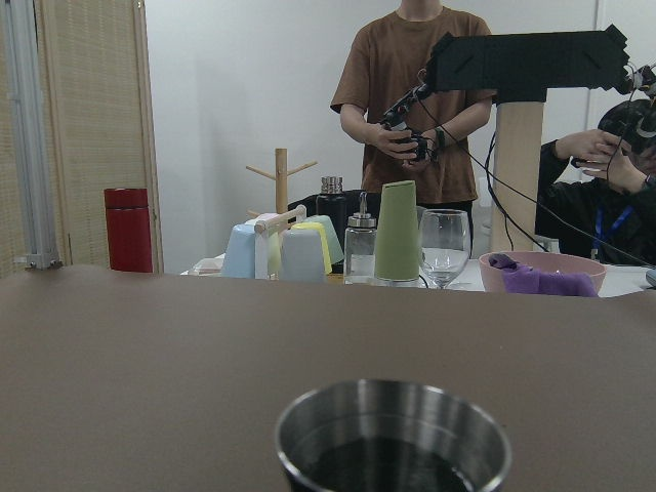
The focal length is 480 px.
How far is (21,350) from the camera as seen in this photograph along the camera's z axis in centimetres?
42.1

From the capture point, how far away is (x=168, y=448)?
11.16 inches

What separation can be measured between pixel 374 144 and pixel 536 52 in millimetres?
523

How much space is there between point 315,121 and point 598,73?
1.635m

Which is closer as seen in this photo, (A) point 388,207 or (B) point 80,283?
(B) point 80,283

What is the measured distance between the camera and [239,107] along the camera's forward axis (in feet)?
8.409

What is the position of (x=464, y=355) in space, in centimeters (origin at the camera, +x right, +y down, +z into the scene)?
(11.9, 9.3, 41.6)

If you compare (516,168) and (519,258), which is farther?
(516,168)

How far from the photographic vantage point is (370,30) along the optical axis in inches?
65.92

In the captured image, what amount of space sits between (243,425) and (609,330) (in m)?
0.375

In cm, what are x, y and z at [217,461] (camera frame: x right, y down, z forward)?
(-6.3, 12.2, 27.2)

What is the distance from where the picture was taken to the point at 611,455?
27.7cm

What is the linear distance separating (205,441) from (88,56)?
5.304ft

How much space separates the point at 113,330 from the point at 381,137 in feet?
3.616

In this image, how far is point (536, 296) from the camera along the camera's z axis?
58.4 centimetres

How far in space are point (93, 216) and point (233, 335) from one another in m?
1.357

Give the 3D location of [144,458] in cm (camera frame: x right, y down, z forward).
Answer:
(-10.6, 12.1, 27.5)

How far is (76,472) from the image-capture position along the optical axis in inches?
10.32

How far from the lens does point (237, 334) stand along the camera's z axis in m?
0.462

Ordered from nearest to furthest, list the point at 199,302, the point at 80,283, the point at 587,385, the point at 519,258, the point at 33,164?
the point at 587,385 < the point at 199,302 < the point at 80,283 < the point at 33,164 < the point at 519,258

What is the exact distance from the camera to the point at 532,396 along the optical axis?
0.346m

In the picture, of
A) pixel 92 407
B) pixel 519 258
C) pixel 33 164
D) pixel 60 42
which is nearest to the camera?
pixel 92 407
